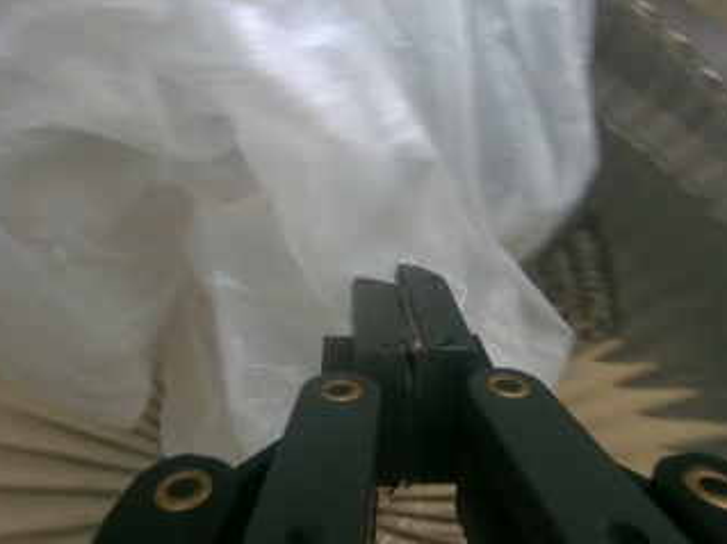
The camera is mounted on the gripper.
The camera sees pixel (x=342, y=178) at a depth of 10.8 centimeters.
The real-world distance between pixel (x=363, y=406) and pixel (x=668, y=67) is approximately 13.5 centimeters.
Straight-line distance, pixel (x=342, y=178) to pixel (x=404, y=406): 5.3 centimeters.
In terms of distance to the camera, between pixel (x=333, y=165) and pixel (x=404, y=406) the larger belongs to pixel (x=333, y=165).
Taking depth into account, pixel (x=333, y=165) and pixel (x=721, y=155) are 10.0 centimeters apart.
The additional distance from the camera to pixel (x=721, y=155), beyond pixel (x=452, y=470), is 5.1 centimeters.
